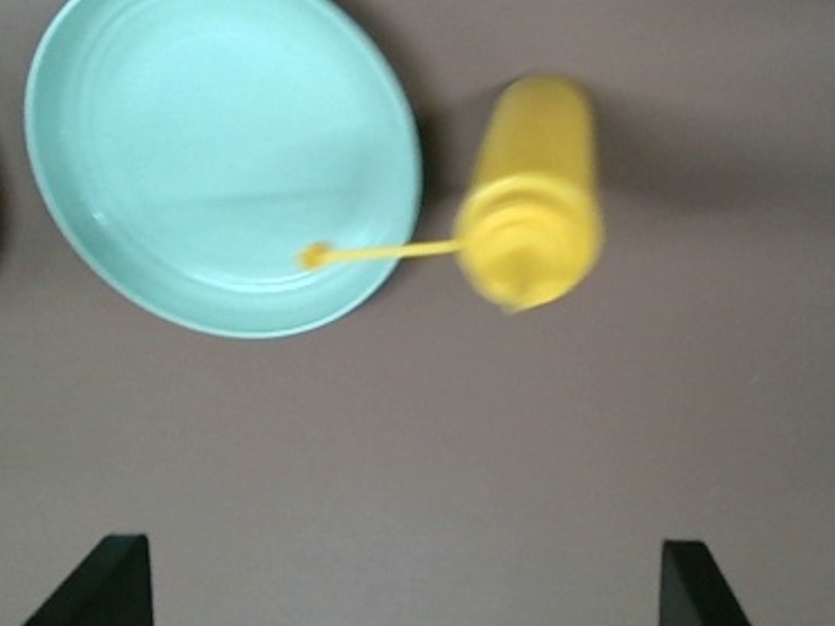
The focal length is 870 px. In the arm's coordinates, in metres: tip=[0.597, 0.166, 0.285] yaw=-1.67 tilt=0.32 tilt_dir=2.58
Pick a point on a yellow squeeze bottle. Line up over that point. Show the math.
Yellow squeeze bottle: pixel (524, 245)
Going straight down, the gripper lands at: (494, 266)
Gap right in the picture: about 0.009 m
Gap up in the picture: about 0.007 m
Picture right, in the arm's axes = (cos(yaw), sin(yaw)) = (cos(-1.67), sin(-1.67)) = (-0.099, -0.995)
Picture up, in the arm's axes = (-sin(yaw), cos(yaw)) = (0.995, -0.099)
Move = gap right * picture right + gap up * picture up = 0.009 * (-0.099, -0.995) + 0.007 * (0.995, -0.099) = (0.006, -0.010) m
New position = tip + move = (0.597, 0.166) + (0.006, -0.010) = (0.603, 0.156) m
Length of the move = sqrt(0.006^2 + (-0.010)^2) = 0.012 m
Already lined up (within 0.02 m)? 0.012 < 0.02, so yes
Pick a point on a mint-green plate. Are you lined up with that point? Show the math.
Mint-green plate: pixel (221, 126)
Going straight down, the gripper lands at: (494, 266)
Gap right in the picture: about -0.156 m
Gap up in the picture: about 0.004 m
Picture right, in the arm's axes = (cos(yaw), sin(yaw)) = (cos(-1.67), sin(-1.67)) = (-0.099, -0.995)
Picture up, in the arm's axes = (-sin(yaw), cos(yaw)) = (0.995, -0.099)
Move = gap right * picture right + gap up * picture up = -0.156 * (-0.099, -0.995) + 0.004 * (0.995, -0.099) = (0.019, 0.155) m
New position = tip + move = (0.597, 0.166) + (0.019, 0.155) = (0.616, 0.321) m
Length of the move = sqrt(0.019^2 + 0.155^2) = 0.156 m
Lined up (within 0.02 m)? 0.156 >= 0.02, so no
